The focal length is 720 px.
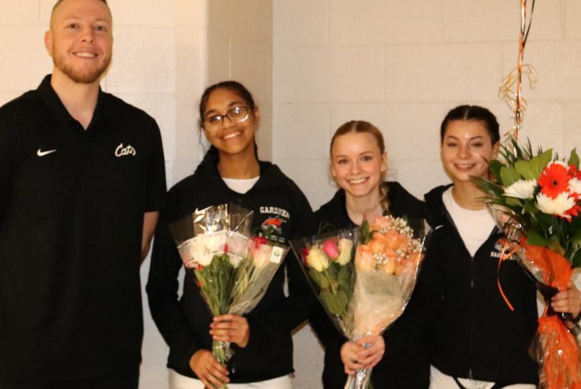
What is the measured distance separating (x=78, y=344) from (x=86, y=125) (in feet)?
2.48

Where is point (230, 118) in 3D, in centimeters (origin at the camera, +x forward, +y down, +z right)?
(281, -30, -24)

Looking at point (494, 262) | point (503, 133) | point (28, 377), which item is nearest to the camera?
point (28, 377)

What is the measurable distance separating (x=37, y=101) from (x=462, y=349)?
70.7 inches

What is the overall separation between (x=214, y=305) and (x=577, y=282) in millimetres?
1963

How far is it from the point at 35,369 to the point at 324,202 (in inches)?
70.7

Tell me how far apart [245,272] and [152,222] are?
57 centimetres

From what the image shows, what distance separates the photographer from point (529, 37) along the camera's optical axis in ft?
11.6

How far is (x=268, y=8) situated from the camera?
12.2 feet

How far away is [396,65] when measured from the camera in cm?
366

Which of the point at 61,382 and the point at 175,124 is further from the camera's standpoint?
the point at 175,124

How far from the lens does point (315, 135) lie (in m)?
3.73

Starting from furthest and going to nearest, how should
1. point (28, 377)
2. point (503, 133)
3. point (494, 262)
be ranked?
point (503, 133) → point (494, 262) → point (28, 377)

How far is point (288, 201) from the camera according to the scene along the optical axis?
9.24 feet

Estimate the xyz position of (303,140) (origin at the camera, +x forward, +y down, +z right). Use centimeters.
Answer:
(375, -28, 7)

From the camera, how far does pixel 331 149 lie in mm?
2827

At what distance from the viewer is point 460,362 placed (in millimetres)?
2721

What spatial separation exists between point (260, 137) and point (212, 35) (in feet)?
2.05

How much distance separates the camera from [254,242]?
2393mm

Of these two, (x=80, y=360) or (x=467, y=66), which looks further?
(x=467, y=66)

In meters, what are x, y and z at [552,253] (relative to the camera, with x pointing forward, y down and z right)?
(2.45, 0.20, 0.89)

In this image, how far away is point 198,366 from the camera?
2504 millimetres
